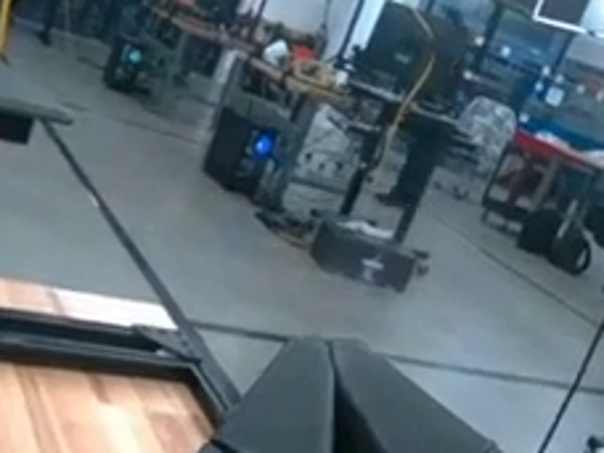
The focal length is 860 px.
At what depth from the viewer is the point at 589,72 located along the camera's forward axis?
532.0 centimetres

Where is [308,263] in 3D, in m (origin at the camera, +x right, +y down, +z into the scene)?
(0.028, 0.194, 4.533)

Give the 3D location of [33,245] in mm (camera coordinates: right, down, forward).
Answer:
(-1073, 74, 3369)

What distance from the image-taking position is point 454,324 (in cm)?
448.5

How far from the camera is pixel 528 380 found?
4066mm

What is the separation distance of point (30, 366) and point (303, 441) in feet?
2.46

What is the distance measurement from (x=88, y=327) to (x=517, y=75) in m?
4.90

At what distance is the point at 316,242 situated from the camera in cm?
471.4

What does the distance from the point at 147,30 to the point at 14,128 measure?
456.3 centimetres

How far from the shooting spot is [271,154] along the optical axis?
17.233ft

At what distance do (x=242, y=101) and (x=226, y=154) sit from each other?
34.4cm

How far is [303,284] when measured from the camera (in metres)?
4.16

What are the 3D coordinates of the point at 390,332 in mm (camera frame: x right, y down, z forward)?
(405, 491, 4020)

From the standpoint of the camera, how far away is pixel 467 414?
11.193 feet

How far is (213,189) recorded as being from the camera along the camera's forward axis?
202.73 inches

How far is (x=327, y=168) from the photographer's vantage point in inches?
204.40
